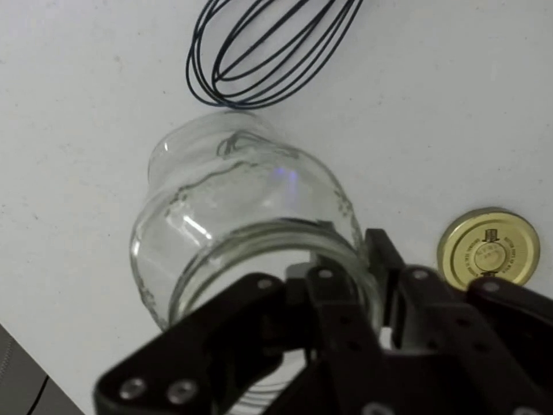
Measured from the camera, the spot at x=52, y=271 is 304mm away.
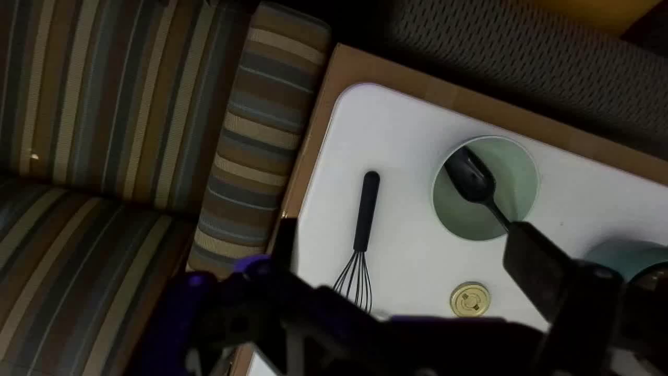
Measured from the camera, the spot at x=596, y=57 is 618mm away.
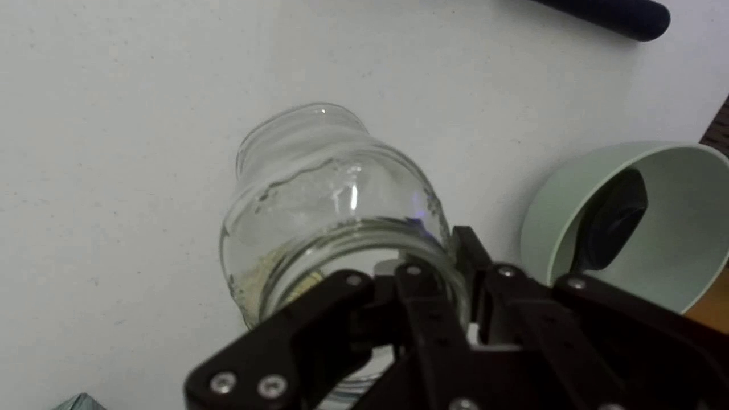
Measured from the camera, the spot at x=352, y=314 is 113mm away.
